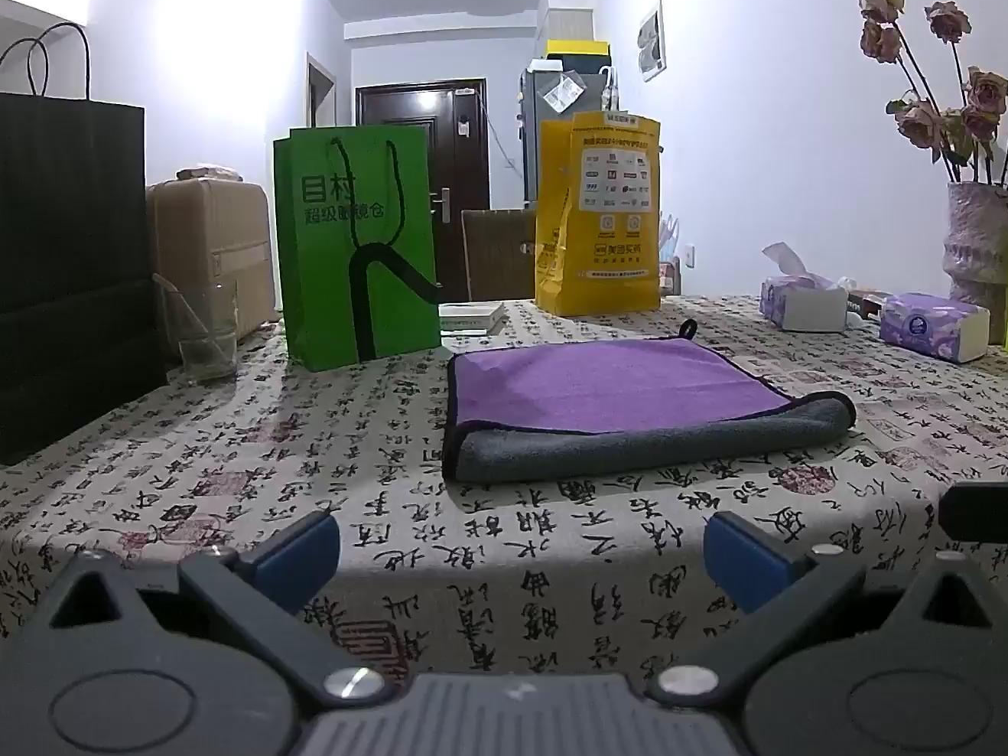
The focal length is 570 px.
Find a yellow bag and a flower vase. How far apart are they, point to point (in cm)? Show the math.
Yellow bag: at (596, 216), depth ≈ 80.8 cm
Flower vase: at (983, 213), depth ≈ 60.5 cm
Difference across the image ≈ 56.5 cm
Depth difference = 80.8 − 60.5 = 20.3 cm
Straight-line distance = √(difference across the image² + depth difference²) = √(56.5² + 20.3²) = 60.0 cm
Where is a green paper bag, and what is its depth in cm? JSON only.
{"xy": [354, 213], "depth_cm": 59.7}
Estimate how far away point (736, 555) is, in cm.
12.1
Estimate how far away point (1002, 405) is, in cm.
41.3
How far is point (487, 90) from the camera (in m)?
4.62
